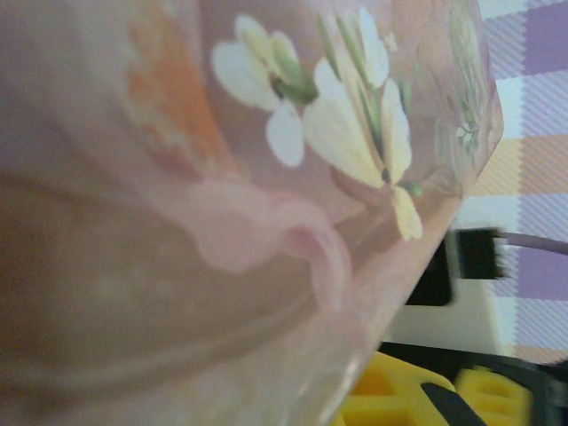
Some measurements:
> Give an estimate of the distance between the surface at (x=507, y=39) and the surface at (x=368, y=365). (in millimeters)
Looks like 597 millimeters.
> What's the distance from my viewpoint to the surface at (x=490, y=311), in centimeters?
Close to 14.8 centimeters.
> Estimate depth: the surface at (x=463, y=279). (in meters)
I'd say 0.150 meters.
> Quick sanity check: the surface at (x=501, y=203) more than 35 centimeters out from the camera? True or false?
True.
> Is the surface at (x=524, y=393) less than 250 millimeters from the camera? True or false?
True.
